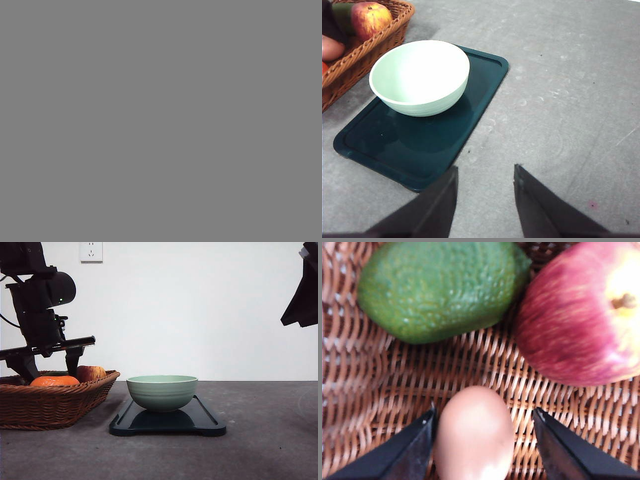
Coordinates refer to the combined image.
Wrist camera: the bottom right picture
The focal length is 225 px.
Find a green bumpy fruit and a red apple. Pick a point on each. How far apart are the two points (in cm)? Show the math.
Green bumpy fruit: at (442, 289), depth ≈ 9.1 cm
Red apple: at (580, 316), depth ≈ 8.7 cm
Offset in the image plane ≈ 5.5 cm
Depth offset = 9.1 - 8.7 = 0.4 cm
Distance = sqrt(offset in the image plane^2 + depth offset^2) = sqrt(5.5^2 + 0.4^2) = 5.5 cm
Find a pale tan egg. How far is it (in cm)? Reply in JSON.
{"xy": [473, 437], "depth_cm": 10.8}
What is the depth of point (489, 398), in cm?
11.9
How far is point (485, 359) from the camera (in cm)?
15.1
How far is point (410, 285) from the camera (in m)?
0.089
